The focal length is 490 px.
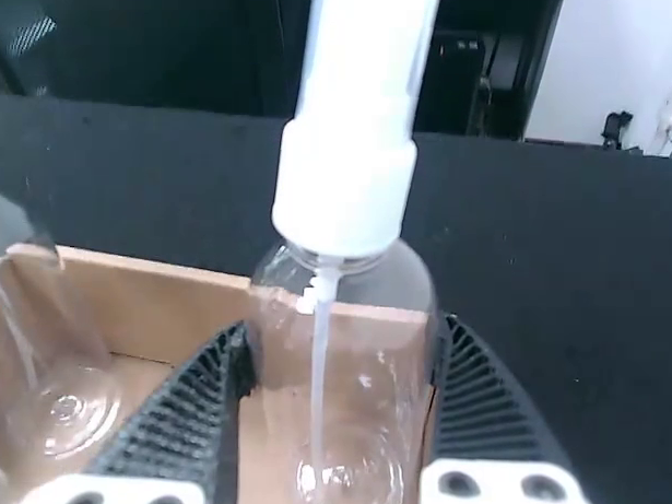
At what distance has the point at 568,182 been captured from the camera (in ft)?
0.89

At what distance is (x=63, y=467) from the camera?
16.2cm

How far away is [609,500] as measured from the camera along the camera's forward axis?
158 millimetres

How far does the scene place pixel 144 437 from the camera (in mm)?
87

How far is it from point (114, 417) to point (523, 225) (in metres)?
0.20

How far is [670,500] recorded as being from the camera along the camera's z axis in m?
0.16

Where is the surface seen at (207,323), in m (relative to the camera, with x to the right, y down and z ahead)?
(-0.044, 0.024, 0.170)

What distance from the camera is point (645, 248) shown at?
0.23 metres

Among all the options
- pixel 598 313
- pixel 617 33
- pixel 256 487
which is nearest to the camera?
pixel 256 487

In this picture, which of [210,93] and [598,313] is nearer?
[598,313]

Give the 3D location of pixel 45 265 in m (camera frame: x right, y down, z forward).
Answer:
(-0.094, 0.004, 0.161)

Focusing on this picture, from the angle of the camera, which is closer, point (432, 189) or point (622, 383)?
point (622, 383)

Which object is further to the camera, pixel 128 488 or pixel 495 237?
pixel 495 237

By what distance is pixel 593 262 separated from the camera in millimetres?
228

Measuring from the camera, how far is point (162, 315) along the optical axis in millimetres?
172

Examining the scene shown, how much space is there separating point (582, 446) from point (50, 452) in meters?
0.18

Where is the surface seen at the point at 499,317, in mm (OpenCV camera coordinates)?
(68, 27, 206)

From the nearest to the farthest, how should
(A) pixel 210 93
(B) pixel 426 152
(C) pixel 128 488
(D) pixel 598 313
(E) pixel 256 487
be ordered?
(C) pixel 128 488 → (E) pixel 256 487 → (D) pixel 598 313 → (B) pixel 426 152 → (A) pixel 210 93

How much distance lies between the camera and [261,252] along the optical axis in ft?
0.74

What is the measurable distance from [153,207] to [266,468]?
0.456 ft

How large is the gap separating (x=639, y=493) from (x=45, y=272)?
20.4cm

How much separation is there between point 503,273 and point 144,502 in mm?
184

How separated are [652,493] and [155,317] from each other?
6.84 inches
